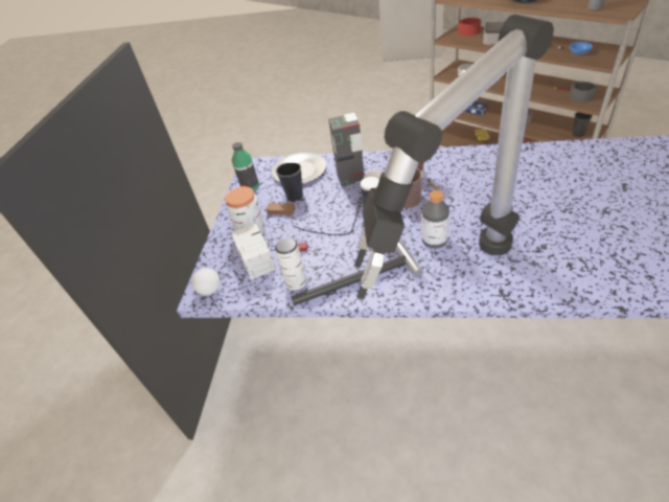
Is it more than 400 millimetres from the camera to the can located at (291, 264)?
Answer:
yes
Quick one: depth of the spot at (516, 25)? A rough figure will do. Use a full sentence.
Answer:
The distance from the camera to the spot at (516, 25) is 774 millimetres.
Give an estimate of the distance between the cup located at (291, 182) and the spot at (291, 162). A rough figure will do. Use a full sentence.
Answer:
The distance separating the cup located at (291, 182) and the spot at (291, 162) is roughly 73 millimetres.
i need the depth for the cup located at (291, 182)
A rough figure will do. Use a full sentence.
Answer:
The range from the camera to the cup located at (291, 182) is 1324 millimetres.
depth check: the hammer located at (355, 276) beyond the spot at (522, 56)?
Answer:
yes
Please estimate how far the can located at (291, 264) lies from the spot at (341, 121). A rough figure will do. Use a full sentence.
Answer:
The distance from the can located at (291, 264) to the spot at (341, 121) is 472 millimetres.
